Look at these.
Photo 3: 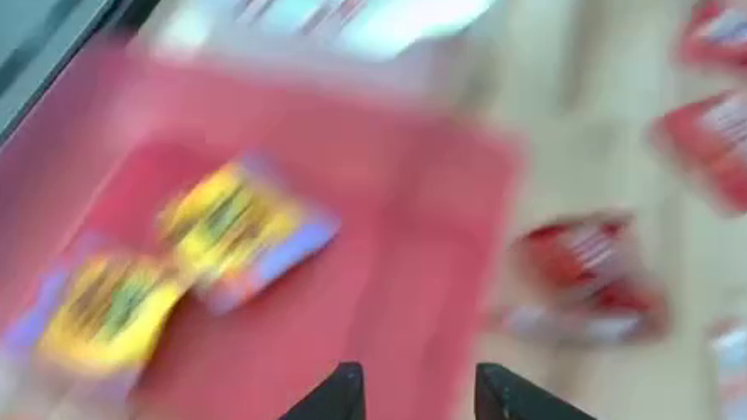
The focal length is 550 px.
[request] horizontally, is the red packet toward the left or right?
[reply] right
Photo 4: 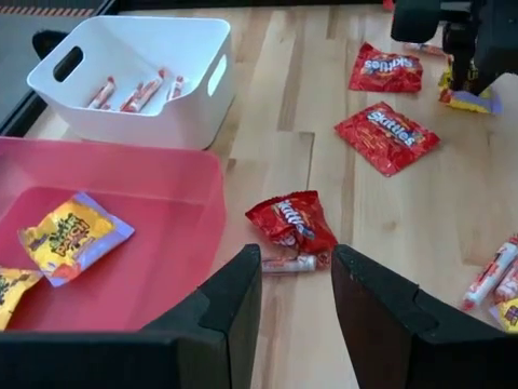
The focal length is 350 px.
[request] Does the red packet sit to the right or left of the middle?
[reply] right
